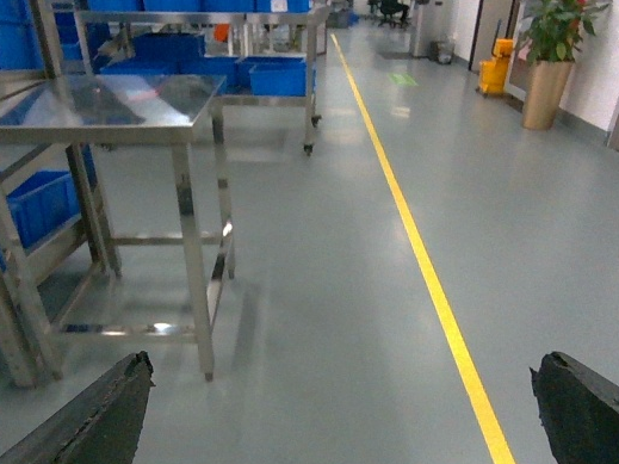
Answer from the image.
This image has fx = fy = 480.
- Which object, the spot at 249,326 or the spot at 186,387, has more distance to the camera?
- the spot at 249,326
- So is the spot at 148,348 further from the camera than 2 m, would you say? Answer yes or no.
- no
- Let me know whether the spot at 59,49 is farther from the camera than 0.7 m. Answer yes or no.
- yes
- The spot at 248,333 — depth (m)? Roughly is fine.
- 1.6 m
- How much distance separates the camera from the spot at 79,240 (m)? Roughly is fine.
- 1.8 m
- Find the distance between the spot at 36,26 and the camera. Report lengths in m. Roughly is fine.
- 1.5 m
